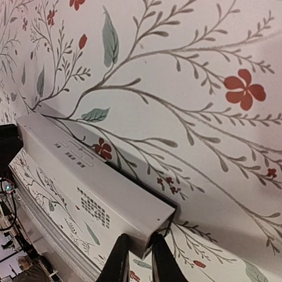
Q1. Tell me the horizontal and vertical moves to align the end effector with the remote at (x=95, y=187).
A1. 0.9 inches left, 0.9 inches up

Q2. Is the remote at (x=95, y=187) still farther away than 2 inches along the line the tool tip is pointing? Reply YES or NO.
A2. NO

